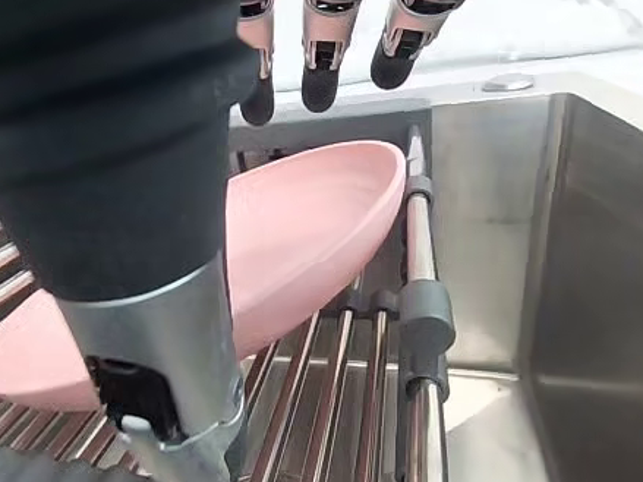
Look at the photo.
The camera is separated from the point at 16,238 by 3.8 cm.
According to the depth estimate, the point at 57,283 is 4.1 cm from the camera.
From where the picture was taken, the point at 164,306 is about 4.5 cm away.
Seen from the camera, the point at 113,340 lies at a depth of 4.5 cm.
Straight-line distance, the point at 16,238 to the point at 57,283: 0.6 cm.
